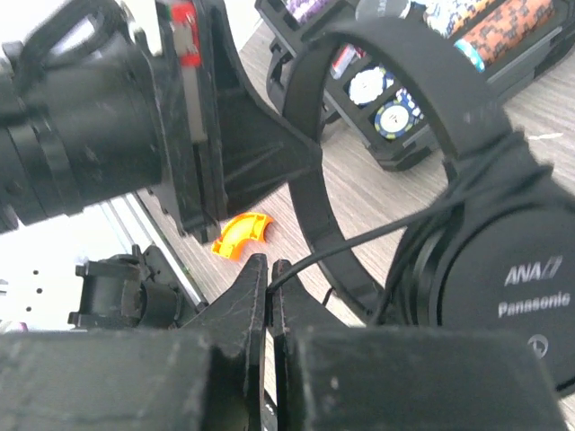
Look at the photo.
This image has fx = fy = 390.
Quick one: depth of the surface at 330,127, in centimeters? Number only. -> 48
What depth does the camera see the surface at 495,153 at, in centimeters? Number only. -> 12
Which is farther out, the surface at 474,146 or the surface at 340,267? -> surface at 340,267
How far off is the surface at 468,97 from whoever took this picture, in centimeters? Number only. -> 12
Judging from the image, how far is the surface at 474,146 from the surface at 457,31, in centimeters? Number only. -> 31
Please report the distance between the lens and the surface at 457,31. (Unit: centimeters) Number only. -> 37
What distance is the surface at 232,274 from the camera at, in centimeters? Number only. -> 49
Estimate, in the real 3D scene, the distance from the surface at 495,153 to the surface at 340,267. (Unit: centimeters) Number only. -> 13
